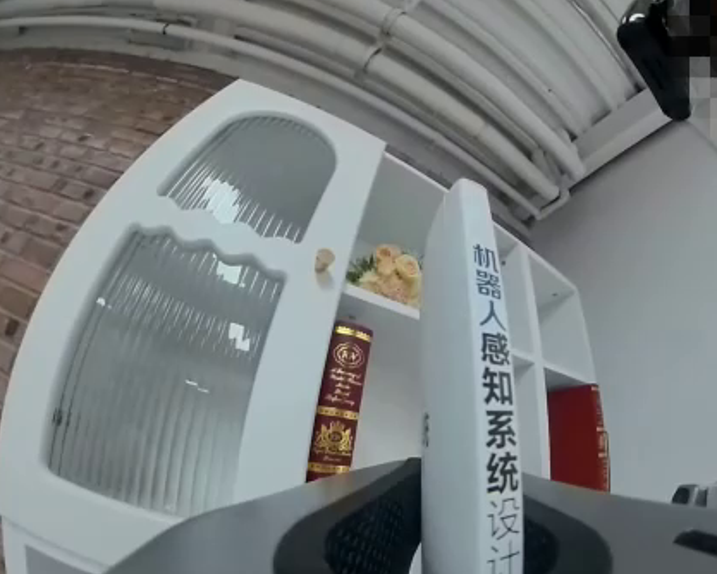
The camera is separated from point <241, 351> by 23.9 cm.
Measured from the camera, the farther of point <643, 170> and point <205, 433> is point <643, 170>.
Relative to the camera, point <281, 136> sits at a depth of 40.0 cm.
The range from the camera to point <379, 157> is 45.0 cm.
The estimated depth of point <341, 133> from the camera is 44.5 cm.
